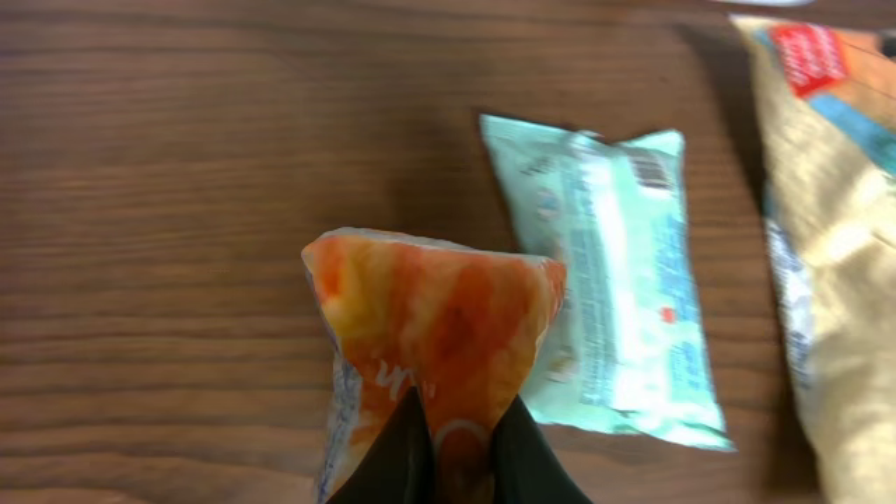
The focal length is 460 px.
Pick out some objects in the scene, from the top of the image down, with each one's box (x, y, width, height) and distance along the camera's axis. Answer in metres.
1. beige snack bag: [734, 17, 162, 487]; 0.154 m
2. light green plastic packet: [482, 115, 252, 336]; 0.145 m

